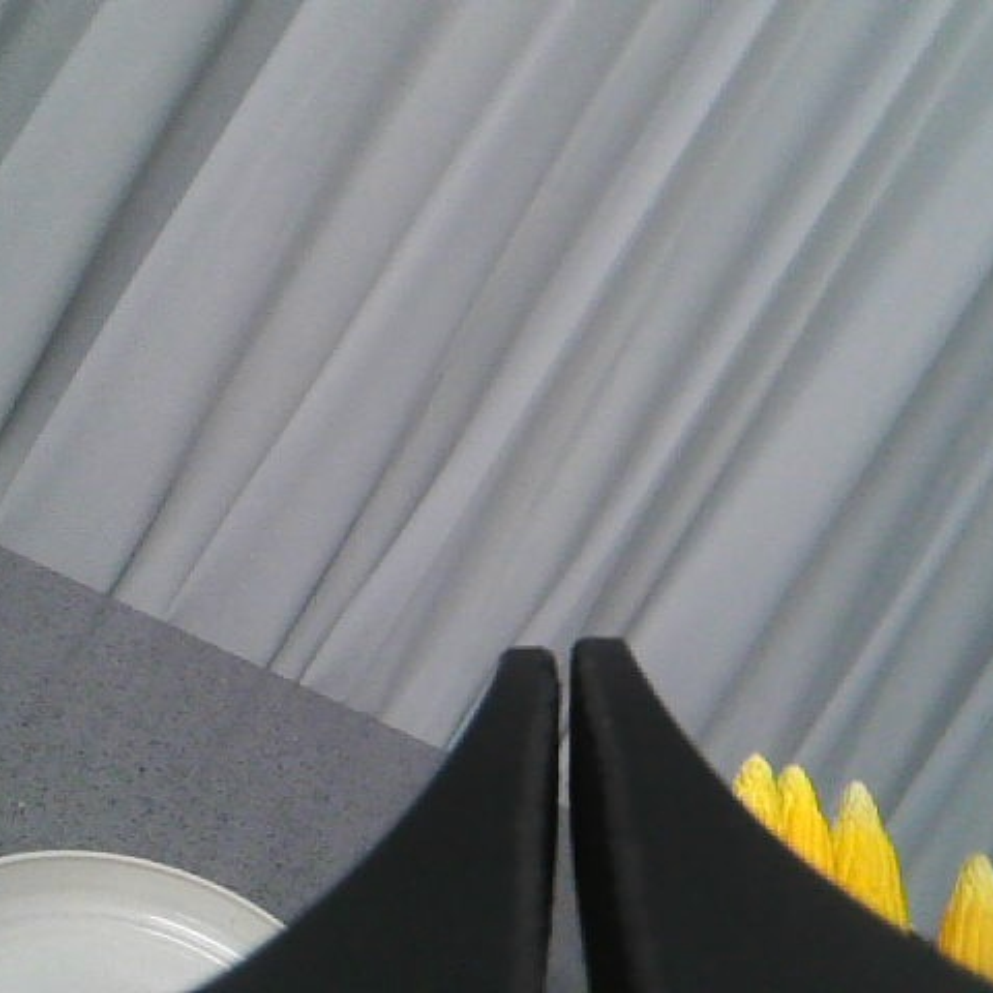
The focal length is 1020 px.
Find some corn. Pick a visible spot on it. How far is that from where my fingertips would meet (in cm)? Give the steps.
Where the fingertips would meet: at (557, 707), depth ≈ 12.0 cm
Corn: at (867, 874), depth ≈ 54.8 cm
Ahead = object depth - fingertip depth = 54.8 - 12.0 = 42.8 cm
Right of the fingertips ≈ 16.6 cm
Down from the fingertips ≈ 19.4 cm
Distance = √(ahead² + right² + down²) = √(42.8² + 16.6² + 19.4²) = 49.8 cm
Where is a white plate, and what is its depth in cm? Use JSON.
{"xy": [36, 921], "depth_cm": 40.5}
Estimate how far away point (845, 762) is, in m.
0.93
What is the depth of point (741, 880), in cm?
7.1
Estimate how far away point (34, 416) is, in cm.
75.8
